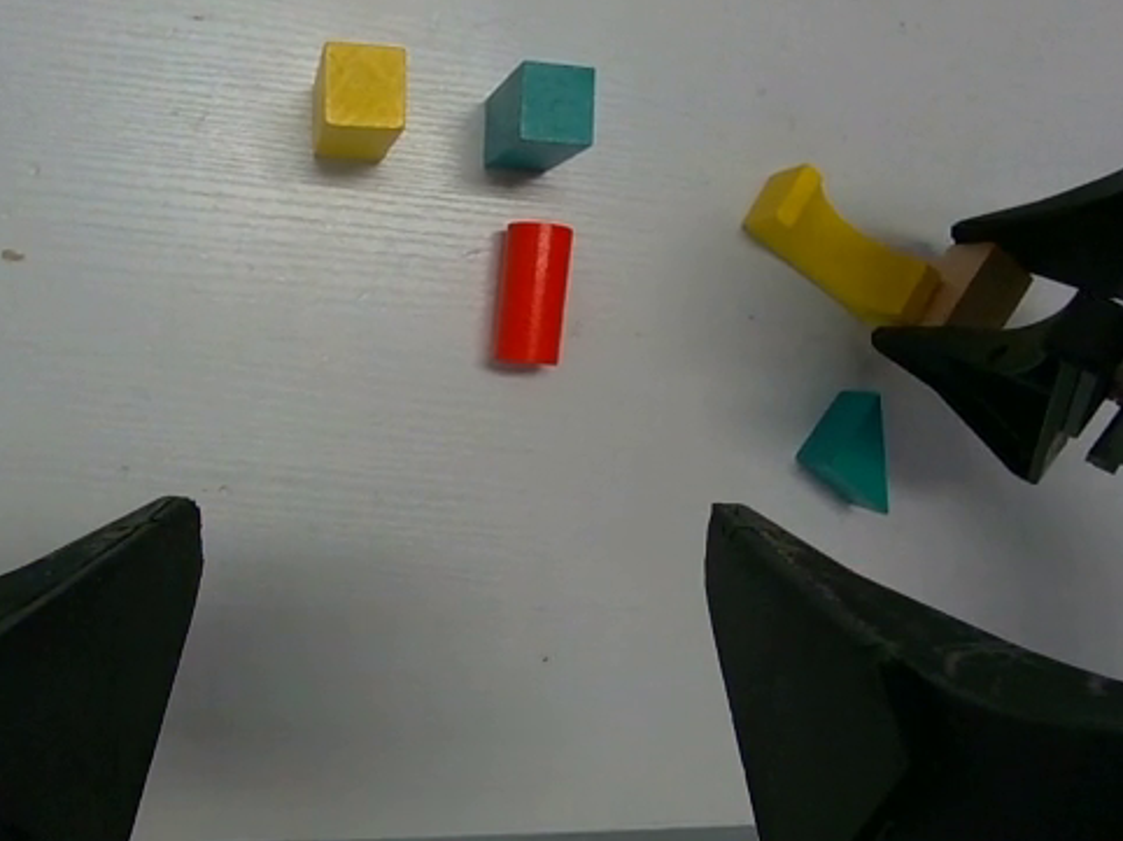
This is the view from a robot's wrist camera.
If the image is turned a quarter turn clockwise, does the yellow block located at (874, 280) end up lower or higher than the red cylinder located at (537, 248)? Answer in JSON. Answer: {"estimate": "lower"}
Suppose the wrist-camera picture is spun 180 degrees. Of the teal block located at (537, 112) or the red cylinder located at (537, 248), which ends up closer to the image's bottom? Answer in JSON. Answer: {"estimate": "the teal block"}
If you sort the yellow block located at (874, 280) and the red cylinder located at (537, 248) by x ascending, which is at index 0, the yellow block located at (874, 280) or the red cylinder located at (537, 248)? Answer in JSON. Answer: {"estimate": "the red cylinder"}
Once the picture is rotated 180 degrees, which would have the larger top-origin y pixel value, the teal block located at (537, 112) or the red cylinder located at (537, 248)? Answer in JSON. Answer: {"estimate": "the teal block"}
